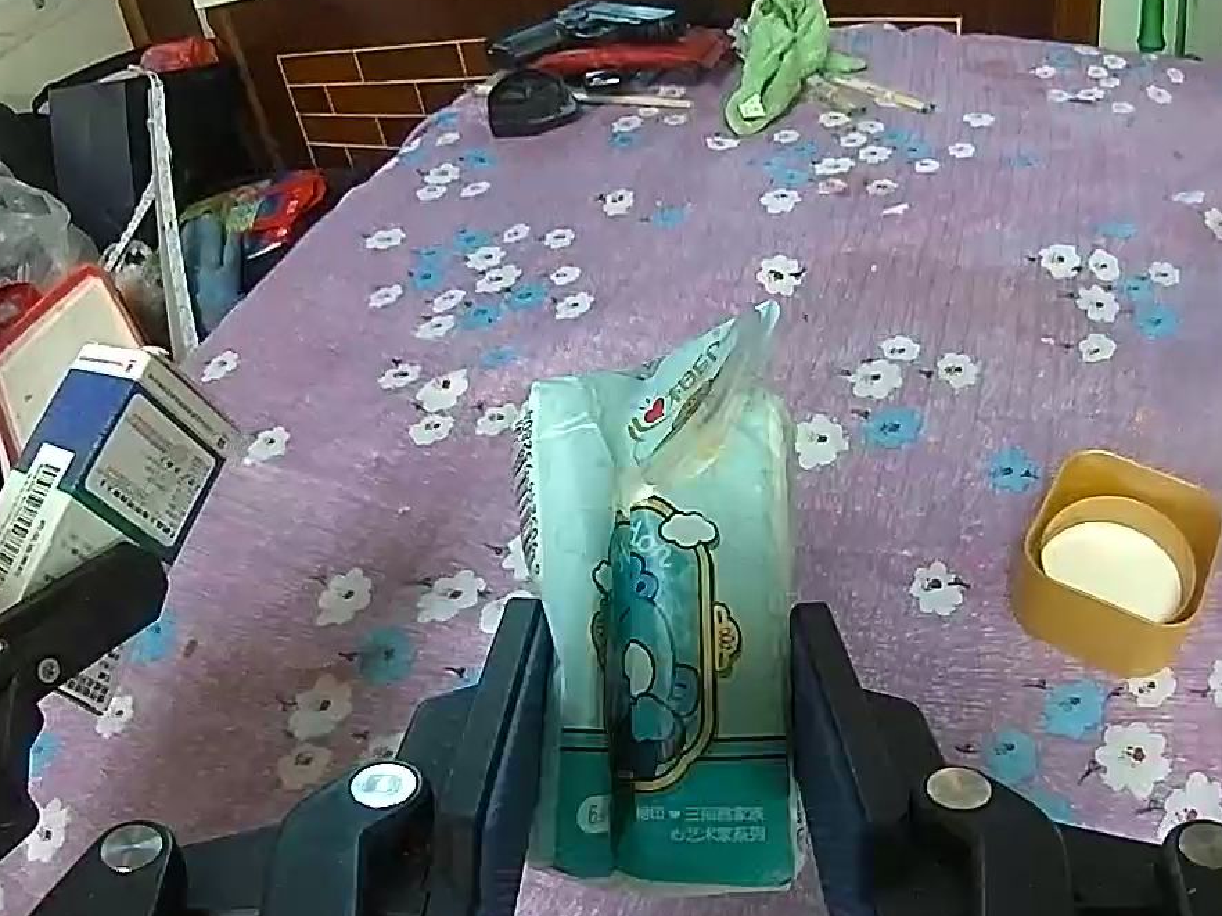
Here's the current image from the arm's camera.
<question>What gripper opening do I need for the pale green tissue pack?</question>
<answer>1.3 in</answer>
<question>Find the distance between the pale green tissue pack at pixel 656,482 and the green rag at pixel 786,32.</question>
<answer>22.2 in</answer>
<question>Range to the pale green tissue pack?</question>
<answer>4.5 in</answer>
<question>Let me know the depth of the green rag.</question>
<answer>23.2 in</answer>
